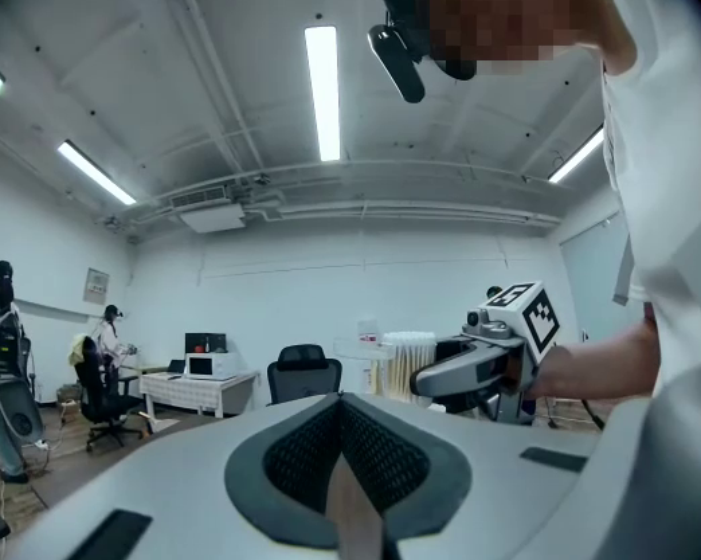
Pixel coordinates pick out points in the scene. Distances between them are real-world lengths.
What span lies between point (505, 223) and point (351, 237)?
117.51 inches

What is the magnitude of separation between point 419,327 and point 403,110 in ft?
9.558

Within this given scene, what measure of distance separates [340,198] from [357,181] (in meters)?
0.427

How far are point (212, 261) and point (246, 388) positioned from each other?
80.82 inches

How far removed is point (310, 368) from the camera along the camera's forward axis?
4.289 ft

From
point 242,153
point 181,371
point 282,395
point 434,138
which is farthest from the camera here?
point 434,138

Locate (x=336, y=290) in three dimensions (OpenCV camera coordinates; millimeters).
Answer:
(-195, 149, 2812)

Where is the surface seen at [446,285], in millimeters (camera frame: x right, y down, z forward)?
(1438, 69, 2914)

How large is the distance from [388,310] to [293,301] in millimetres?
1330

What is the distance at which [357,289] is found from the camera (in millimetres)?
2833

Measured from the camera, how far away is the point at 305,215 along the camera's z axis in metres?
2.670

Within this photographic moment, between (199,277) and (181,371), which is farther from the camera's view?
(199,277)

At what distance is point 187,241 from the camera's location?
2961mm

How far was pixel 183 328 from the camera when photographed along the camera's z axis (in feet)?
8.259

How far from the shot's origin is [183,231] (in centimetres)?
301.4

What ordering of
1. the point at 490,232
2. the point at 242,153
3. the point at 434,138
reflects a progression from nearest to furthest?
the point at 242,153 → the point at 434,138 → the point at 490,232

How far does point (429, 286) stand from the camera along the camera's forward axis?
2.893 m

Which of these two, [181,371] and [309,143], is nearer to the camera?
[181,371]

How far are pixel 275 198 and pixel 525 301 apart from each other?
9.590ft

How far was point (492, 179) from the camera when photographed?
2889mm

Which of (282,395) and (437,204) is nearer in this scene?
(282,395)

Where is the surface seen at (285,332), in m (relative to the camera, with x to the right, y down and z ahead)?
(-0.882, 0.709, 2.608)

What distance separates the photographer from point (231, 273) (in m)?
2.827
